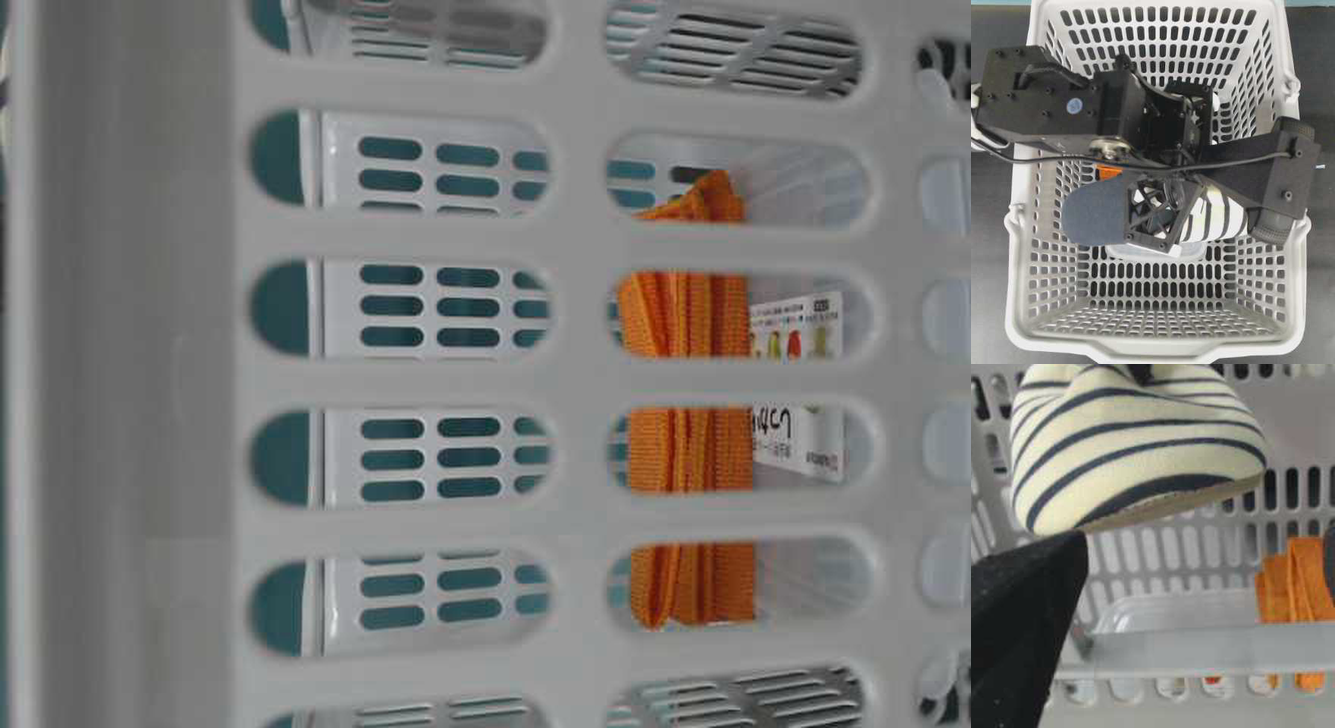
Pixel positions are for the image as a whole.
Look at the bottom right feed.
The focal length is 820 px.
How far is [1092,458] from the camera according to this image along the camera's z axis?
0.217 meters

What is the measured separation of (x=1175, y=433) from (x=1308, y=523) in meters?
0.290

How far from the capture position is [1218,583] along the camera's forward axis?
20.39 inches

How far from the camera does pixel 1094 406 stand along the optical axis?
0.744 feet

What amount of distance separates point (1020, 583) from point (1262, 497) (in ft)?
1.254

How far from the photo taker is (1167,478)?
0.700 ft

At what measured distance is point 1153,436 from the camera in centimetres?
21.9

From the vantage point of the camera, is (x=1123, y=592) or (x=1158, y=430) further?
(x=1123, y=592)

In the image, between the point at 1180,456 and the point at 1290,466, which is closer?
the point at 1180,456

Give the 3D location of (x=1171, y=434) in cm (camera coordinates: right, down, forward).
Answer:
(0.5, -3.0, 22.0)

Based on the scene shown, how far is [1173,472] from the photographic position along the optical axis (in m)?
0.214

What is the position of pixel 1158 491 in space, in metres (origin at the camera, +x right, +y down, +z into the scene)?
(0.001, -0.014, 0.212)

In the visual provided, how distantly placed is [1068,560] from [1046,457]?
0.291ft

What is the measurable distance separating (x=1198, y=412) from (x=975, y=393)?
0.290 meters

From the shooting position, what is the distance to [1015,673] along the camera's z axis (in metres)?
0.128

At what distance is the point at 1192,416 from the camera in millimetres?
226

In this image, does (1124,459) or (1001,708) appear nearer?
(1001,708)

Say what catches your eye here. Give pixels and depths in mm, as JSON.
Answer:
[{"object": "slipper", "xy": [1134, 437], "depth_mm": 219}]
